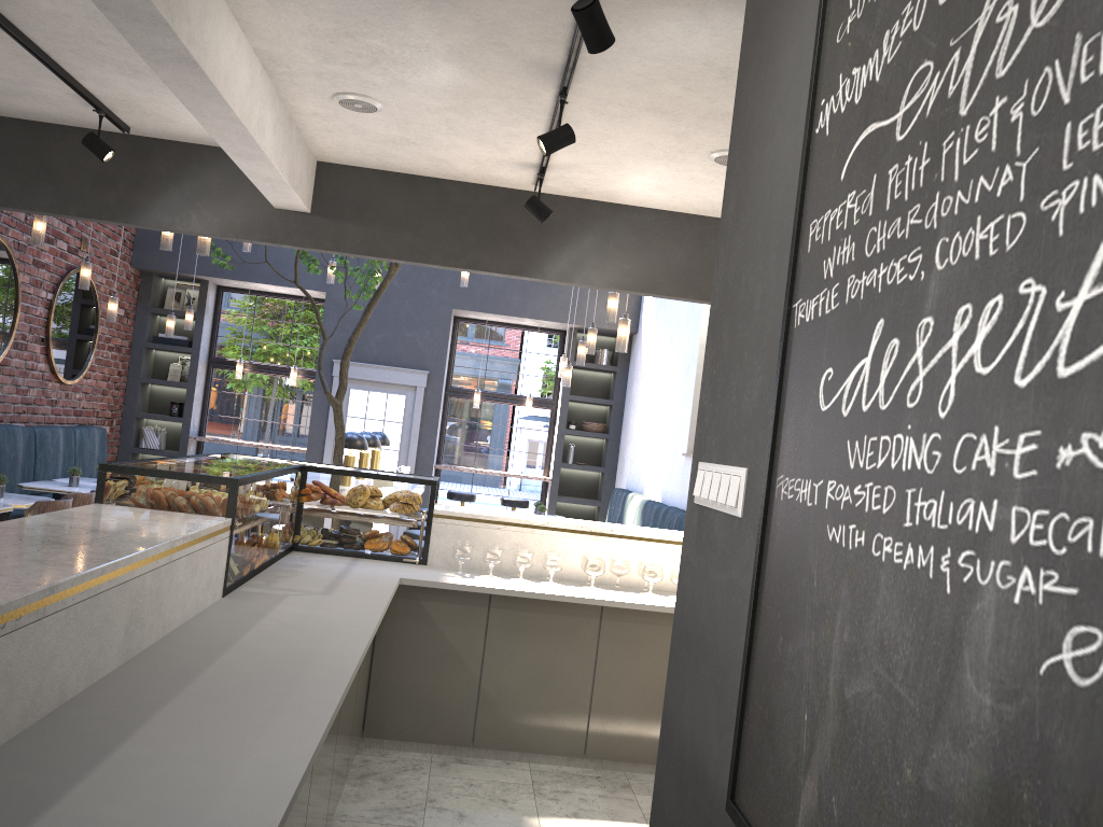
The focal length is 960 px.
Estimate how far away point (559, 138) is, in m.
3.792
